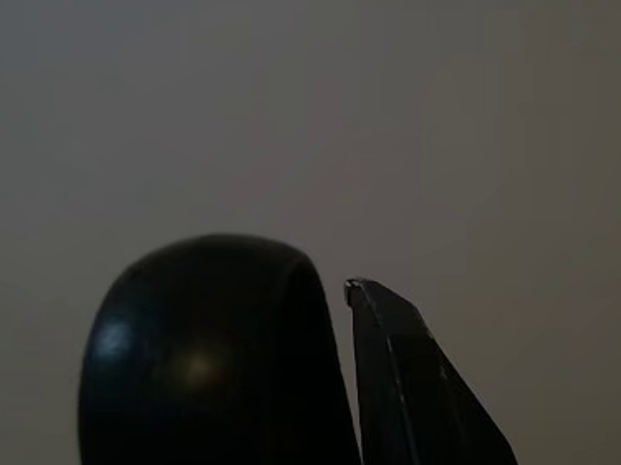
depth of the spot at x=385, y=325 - 9 centimetres
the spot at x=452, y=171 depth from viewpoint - 42 centimetres
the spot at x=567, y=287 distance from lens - 44 centimetres
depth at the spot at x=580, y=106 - 38 centimetres
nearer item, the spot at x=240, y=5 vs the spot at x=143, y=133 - The spot at x=240, y=5
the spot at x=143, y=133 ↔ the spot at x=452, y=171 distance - 22 centimetres
